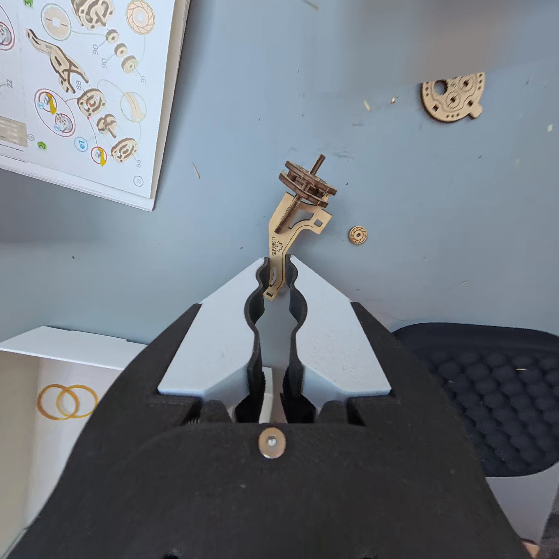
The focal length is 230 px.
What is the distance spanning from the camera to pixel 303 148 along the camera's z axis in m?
0.158

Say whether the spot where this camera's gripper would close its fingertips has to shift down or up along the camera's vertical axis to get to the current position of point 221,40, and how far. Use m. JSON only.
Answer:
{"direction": "up", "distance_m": 0.132}

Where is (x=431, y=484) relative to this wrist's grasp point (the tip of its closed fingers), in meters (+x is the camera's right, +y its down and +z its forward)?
(0.029, 0.053, -0.108)

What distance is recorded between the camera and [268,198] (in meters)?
0.162

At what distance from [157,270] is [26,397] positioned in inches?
5.10

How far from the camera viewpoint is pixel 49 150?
14.5 centimetres

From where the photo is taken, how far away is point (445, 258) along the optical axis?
0.584 feet

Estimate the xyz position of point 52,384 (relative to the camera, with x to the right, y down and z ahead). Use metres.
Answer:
(-0.168, 0.077, 0.174)

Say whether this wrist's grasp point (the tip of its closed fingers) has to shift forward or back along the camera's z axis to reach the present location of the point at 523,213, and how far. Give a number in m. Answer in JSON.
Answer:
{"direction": "forward", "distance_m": 0.022}

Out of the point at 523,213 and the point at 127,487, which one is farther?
the point at 523,213

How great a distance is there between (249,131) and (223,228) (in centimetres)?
6.5

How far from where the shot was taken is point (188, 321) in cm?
8.7

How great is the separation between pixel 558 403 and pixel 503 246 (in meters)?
0.133

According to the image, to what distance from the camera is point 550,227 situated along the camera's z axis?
0.584 ft

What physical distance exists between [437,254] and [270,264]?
128 mm

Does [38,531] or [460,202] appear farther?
[460,202]

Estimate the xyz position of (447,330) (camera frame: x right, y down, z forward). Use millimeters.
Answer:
(129, 39, 179)

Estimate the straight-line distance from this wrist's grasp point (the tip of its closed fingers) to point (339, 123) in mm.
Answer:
98

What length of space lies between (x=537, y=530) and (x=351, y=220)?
1.191 feet

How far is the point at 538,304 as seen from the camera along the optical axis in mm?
189

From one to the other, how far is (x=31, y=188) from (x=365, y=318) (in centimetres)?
21.5

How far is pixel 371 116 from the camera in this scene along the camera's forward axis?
15.6 centimetres

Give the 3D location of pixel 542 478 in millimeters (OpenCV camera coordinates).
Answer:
(249, 189, 222)

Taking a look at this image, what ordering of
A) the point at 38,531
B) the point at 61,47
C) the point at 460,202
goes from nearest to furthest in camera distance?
1. the point at 38,531
2. the point at 61,47
3. the point at 460,202

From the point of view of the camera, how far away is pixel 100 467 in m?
0.050

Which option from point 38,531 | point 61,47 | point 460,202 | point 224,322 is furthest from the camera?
point 460,202

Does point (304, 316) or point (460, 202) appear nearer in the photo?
point (304, 316)
